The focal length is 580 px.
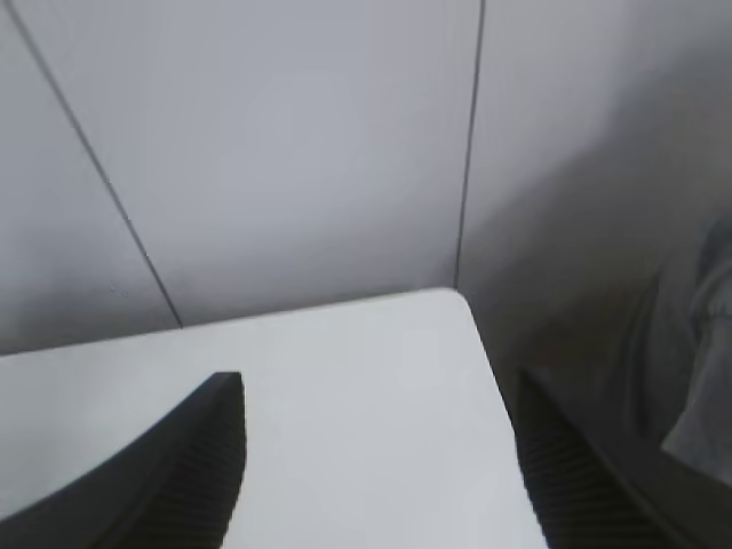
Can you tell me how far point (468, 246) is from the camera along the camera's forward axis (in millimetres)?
678

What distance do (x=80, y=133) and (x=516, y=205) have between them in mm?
429

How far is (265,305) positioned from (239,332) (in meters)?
0.058

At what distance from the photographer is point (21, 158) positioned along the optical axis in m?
0.503

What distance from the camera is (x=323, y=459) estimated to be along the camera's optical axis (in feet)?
1.781

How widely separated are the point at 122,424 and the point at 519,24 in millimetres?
507

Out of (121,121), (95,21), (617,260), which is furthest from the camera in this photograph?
(617,260)

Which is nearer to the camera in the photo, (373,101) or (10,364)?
(373,101)

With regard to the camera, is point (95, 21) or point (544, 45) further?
point (544, 45)

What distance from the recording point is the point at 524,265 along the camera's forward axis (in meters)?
0.720

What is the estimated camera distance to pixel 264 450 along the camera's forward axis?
0.549 metres

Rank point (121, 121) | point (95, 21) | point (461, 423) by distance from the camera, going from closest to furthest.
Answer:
point (95, 21) → point (121, 121) → point (461, 423)

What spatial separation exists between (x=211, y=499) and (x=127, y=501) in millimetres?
29

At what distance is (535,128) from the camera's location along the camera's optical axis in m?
0.569

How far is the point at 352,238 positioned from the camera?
63.0 cm

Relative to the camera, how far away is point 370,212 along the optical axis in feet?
1.988

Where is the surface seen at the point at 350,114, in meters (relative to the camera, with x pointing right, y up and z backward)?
(-0.017, 0.129, -0.515)

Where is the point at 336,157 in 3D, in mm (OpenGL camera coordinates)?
(-31, 98, -547)

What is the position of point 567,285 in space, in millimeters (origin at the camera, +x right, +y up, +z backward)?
(256, -30, -760)

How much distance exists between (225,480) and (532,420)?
58mm

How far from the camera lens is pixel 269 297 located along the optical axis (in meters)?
0.676

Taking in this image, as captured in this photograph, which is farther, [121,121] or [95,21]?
[121,121]

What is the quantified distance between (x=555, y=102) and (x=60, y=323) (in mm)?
574
